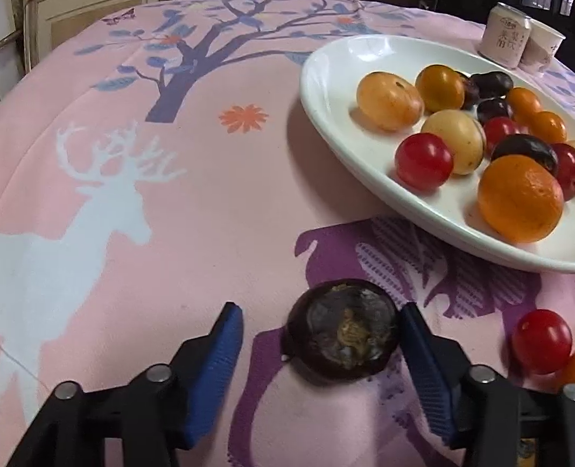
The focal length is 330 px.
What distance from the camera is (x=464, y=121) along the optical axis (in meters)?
0.156

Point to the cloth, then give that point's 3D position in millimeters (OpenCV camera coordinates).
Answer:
(217, 224), at (-34, -4, 158)

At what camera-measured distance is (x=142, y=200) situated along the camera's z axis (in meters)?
0.165

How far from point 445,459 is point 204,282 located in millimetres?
122

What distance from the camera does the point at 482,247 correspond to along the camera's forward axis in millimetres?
113

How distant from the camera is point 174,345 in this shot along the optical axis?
0.120 m

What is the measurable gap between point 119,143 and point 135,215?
0.226 feet

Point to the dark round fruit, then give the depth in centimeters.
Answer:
(343, 330), 10.8 centimeters

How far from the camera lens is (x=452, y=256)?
0.151 m

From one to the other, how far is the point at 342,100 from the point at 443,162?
3.61 inches

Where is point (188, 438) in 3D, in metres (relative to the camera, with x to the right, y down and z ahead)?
(-0.024, 0.048, 0.065)

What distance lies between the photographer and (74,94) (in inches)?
9.12

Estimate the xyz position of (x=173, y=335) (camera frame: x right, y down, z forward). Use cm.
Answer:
(-4.6, 4.0, 12.3)

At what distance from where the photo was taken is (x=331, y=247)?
153 mm

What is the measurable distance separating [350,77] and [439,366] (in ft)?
0.695

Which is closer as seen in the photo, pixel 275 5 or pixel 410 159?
pixel 410 159

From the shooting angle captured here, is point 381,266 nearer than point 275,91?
Yes

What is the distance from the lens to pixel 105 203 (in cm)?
16.1

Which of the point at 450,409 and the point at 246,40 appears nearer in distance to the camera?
the point at 450,409
